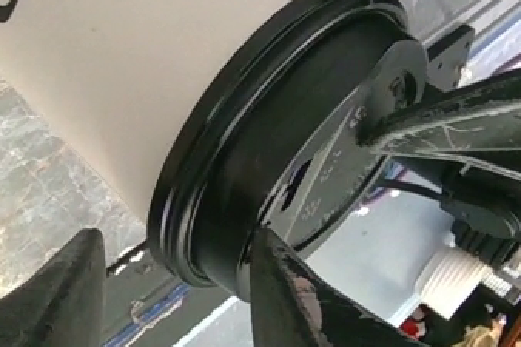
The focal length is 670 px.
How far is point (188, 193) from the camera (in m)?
0.144
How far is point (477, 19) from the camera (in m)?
0.544
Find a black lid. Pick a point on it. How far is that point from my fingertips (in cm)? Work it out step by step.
Where the fingertips would meet: at (174, 241), depth ≈ 14.9 cm
Black lid: at (270, 167), depth ≈ 14.0 cm
Forward = object depth − fingertip depth = 14.0 − 14.9 = -0.9 cm
Right of the fingertips ≈ 2.0 cm
Down from the fingertips ≈ -1.7 cm
Straight-line distance = √(forward² + right² + down²) = √((-0.9)² + 2.0² + (-1.7)²) = 2.8 cm
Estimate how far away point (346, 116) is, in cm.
14.9
